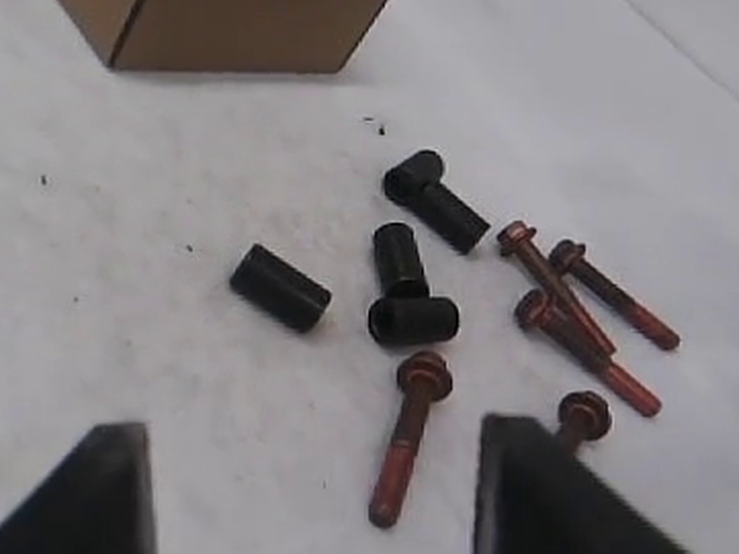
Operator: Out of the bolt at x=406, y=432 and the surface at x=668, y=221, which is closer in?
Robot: the bolt at x=406, y=432
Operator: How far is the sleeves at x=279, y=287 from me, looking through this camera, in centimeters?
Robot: 34.4 cm
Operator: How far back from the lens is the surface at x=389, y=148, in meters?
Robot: 0.494 m
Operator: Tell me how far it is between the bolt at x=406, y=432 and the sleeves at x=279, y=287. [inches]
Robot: 2.5 in
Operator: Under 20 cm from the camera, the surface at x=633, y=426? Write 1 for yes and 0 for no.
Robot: 0
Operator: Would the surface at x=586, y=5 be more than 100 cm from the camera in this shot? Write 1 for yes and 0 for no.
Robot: 0
